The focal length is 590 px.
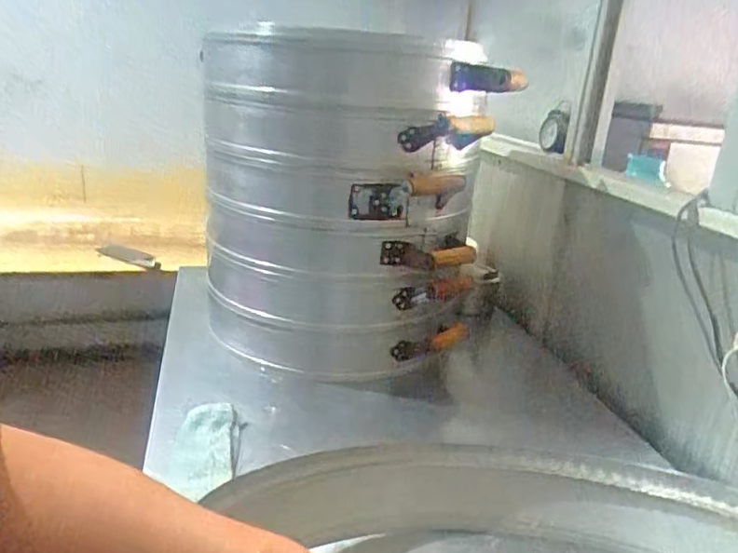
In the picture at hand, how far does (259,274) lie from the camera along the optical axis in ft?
3.40

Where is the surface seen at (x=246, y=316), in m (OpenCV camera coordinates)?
(-0.228, 0.075, 1.092)

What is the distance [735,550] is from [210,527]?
1.835ft

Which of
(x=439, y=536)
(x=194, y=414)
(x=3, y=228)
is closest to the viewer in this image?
(x=439, y=536)

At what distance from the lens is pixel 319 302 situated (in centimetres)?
102.9

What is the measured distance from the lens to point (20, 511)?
0.29 meters

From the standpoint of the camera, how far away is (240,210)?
1033 millimetres

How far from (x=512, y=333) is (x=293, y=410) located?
1.805 feet

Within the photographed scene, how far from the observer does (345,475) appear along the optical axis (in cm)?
71.6

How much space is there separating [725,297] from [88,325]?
1.93 m

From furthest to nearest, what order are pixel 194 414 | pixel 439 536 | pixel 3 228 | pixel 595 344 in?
pixel 3 228 → pixel 595 344 → pixel 194 414 → pixel 439 536

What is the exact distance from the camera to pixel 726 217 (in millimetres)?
835

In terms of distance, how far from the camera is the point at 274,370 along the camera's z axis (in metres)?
1.06

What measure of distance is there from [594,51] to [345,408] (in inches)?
31.51

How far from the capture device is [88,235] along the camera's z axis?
1.74 m

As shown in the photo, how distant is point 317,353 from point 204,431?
250 millimetres

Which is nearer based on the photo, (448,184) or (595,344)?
(448,184)

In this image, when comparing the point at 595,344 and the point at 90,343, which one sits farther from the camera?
the point at 90,343

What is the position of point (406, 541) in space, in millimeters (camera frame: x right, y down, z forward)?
(48, 335, 742)

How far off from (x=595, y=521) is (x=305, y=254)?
59.0cm

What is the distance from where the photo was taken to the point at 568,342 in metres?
1.23

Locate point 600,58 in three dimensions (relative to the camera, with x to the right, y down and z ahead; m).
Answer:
(0.429, -0.405, 1.086)
